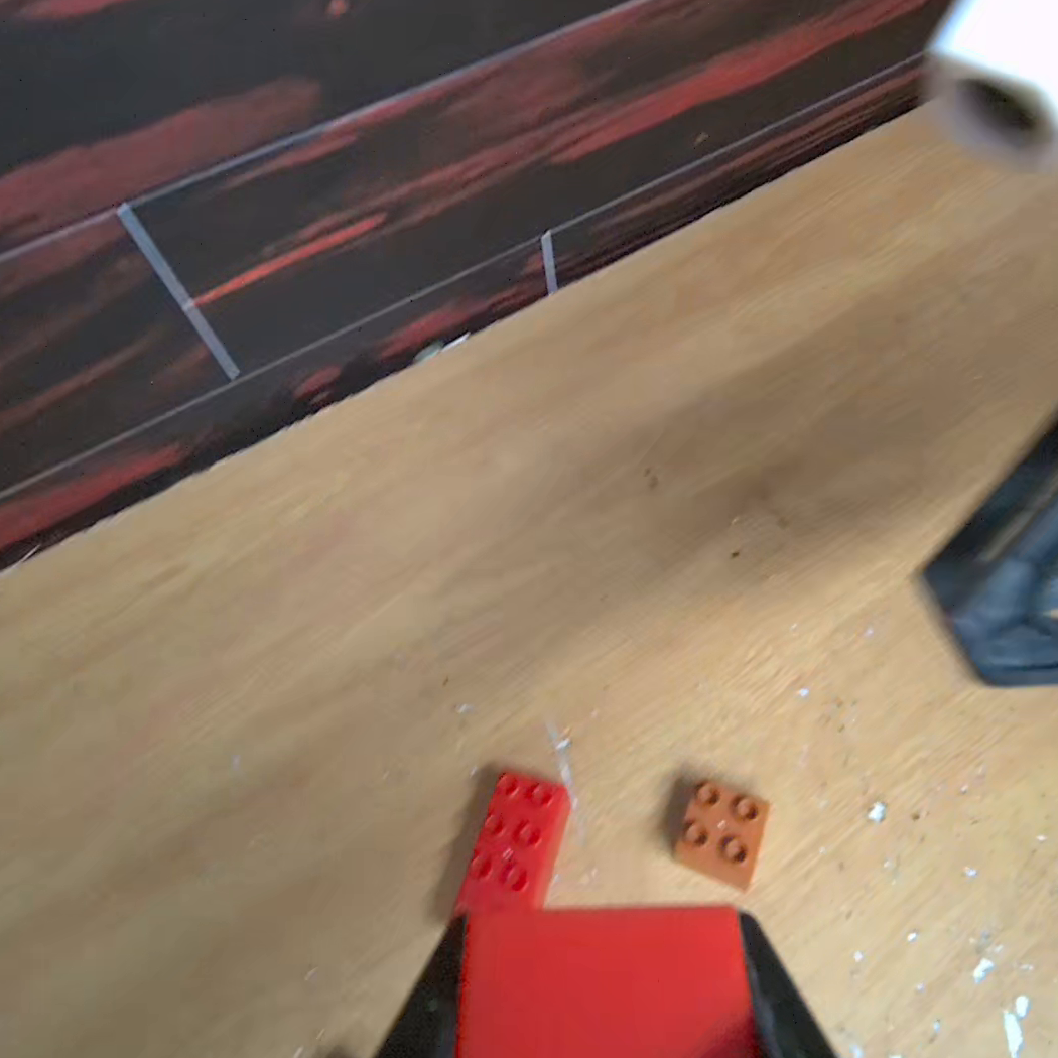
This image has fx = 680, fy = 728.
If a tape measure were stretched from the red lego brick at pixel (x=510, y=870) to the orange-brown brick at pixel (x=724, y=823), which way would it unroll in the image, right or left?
right
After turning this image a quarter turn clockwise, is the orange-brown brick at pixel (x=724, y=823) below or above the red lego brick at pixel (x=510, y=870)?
below
